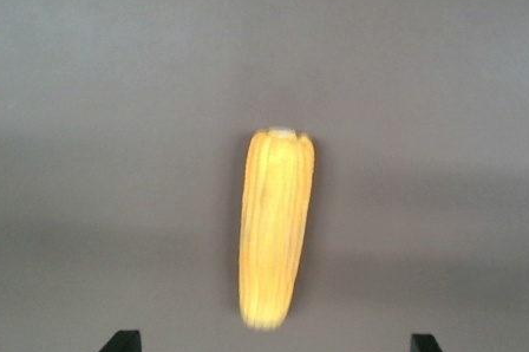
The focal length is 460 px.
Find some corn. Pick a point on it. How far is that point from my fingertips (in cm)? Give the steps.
Where the fingertips would meet: pixel (279, 344), depth ≈ 16.4 cm
Corn: pixel (281, 155), depth ≈ 32.5 cm
Forward = object depth - fingertip depth = 32.5 - 16.4 = 16.1 cm
Right of the fingertips ≈ -0.9 cm
Down from the fingertips ≈ -7.6 cm
Distance = sqrt(forward^2 + right^2 + down^2) = sqrt(16.1^2 + (-0.9)^2 + (-7.6)^2) = 17.8 cm
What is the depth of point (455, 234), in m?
0.386
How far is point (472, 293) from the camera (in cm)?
39.6
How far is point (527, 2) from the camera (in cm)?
35.1
